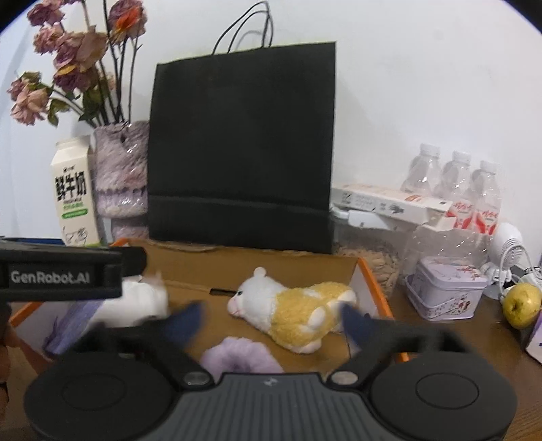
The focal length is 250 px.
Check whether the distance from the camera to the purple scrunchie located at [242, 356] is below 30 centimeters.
Yep
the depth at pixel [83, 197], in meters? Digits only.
0.319
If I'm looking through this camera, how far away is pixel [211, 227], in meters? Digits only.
0.323
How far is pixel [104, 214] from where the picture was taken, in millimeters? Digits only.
332
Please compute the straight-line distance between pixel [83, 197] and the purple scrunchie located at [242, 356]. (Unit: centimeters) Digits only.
35.8
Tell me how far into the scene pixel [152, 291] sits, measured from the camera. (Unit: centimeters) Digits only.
25.2
